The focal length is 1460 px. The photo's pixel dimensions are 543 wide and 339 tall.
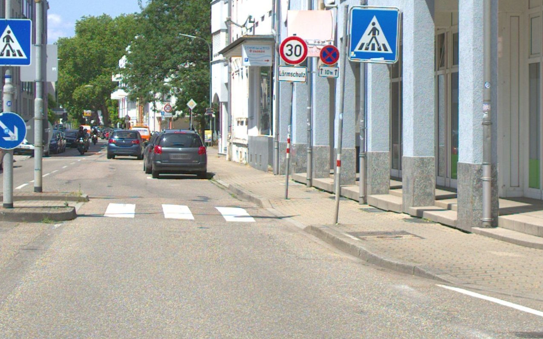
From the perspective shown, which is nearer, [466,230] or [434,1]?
[466,230]

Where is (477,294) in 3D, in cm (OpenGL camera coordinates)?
(201, -121, -1433)

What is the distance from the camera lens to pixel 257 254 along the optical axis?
18.2m

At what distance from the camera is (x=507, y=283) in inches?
581

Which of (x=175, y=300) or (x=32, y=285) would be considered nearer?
(x=175, y=300)

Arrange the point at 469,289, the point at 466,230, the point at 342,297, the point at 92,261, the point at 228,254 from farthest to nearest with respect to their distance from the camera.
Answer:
the point at 466,230
the point at 228,254
the point at 92,261
the point at 469,289
the point at 342,297

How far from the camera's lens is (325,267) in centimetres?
1669

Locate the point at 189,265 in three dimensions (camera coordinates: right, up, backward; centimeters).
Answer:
(-93, -108, -1642)

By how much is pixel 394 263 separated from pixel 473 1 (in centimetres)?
837

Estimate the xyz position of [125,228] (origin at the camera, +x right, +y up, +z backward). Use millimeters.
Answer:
(-2239, -896, -22435)

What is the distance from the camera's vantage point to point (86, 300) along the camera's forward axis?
13105mm

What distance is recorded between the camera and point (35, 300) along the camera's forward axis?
1289 cm

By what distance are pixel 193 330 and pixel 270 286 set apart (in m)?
3.59

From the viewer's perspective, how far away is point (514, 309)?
1294cm

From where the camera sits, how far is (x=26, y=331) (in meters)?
10.8

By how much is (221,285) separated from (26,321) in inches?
130

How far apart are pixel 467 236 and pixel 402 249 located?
2.59 meters

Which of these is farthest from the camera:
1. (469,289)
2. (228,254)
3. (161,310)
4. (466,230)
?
(466,230)

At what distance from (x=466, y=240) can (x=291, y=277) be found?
4259 mm

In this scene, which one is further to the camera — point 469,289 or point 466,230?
point 466,230

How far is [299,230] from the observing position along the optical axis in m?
23.2

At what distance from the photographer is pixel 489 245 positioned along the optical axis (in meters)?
18.3

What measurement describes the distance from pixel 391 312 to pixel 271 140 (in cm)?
3712
